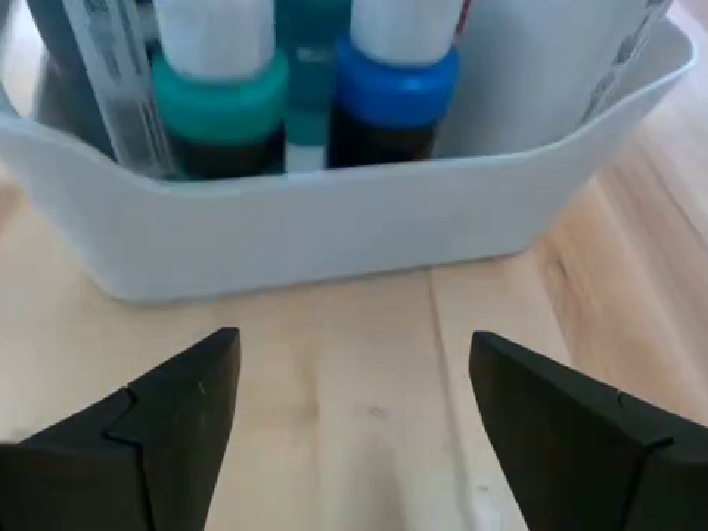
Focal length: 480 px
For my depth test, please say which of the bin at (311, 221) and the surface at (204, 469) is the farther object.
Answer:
the bin at (311, 221)
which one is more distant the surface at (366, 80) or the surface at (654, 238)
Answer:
the surface at (654, 238)
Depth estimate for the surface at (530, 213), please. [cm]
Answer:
around 17.1 centimetres
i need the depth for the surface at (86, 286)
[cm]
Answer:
around 16.2 centimetres
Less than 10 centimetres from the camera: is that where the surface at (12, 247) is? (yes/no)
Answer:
no
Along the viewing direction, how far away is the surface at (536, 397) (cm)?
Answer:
around 8.4 centimetres
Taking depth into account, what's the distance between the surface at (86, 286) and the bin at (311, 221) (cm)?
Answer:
around 8.7 centimetres
